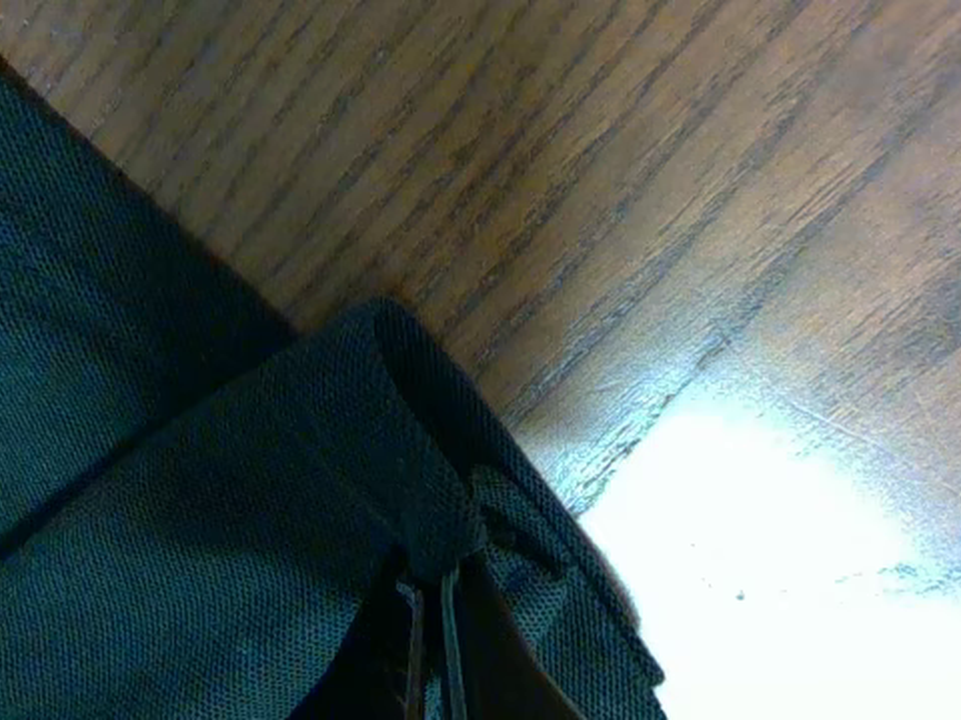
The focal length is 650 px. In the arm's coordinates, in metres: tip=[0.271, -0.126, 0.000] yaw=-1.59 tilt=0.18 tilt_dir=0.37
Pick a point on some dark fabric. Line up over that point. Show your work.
Dark fabric: at (121, 481)
Spot straight below the gripper: (433, 545)
Offset right in the image ≈ -0.052 m
Offset up in the image ≈ 0.010 m
Image right, in the arm's axes = (cos(yaw), sin(yaw)) = (cos(-1.59), sin(-1.59)) = (-0.019, -1.000)
Image up, in the arm's axes = (-sin(yaw), cos(yaw)) = (1.000, -0.019)
Move = offset right × image right + offset up × image up = -0.052 × (-0.019, -1.000) + 0.010 × (1.000, -0.019) = (0.011, 0.052) m
Target = tip + move = (0.271, -0.126) + (0.011, 0.052) = (0.282, -0.074) m
Length of the move = √(0.011² + 0.052²) = 0.053 m
Lined up before the move (within 0.02 m)? 0.053 ≥ 0.02, so no
